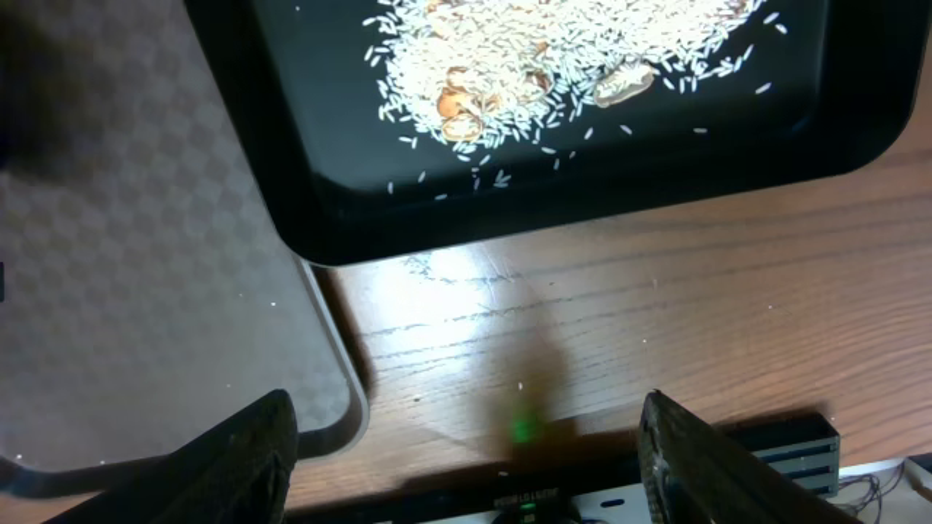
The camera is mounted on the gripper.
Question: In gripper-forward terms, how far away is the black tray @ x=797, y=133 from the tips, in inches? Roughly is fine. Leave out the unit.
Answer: 6

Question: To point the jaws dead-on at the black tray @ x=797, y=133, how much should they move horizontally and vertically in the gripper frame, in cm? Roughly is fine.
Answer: right 16; up 3

